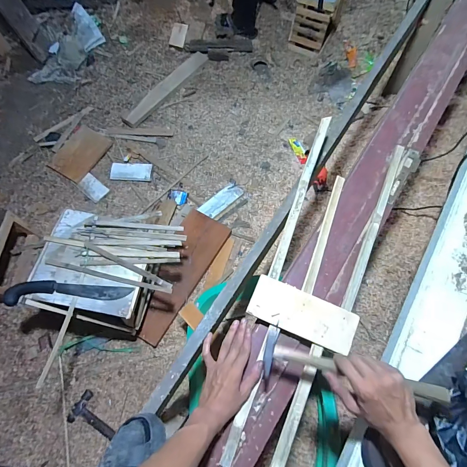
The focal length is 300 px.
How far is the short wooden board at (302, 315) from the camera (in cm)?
57.8
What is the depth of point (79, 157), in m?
1.452
